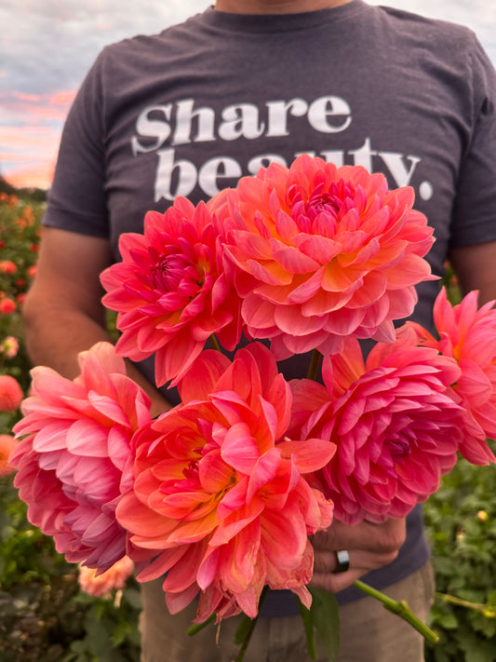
Prompt: how big is the t-shirt sleeve seen at [82, 164] lengthwise
(in centimetres) Leave out the unit.
Response: 21.5

Prompt: what is distance of the t-shirt sleeve seen at [82, 164] to the camera
(in centimetres) Leave out the unit.
Response: 101.3

Prompt: How far away from the viewer does the green flower stem seen at [399, 611] sit in centimetres? Leave out the unit.
Response: 67.8

Prompt: If I drew a straight line from the green flower stem seen at [399, 611] to the t-shirt sleeve seen at [82, 164], how long would it be in centimetres? Leave out the unit.
Response: 63.1

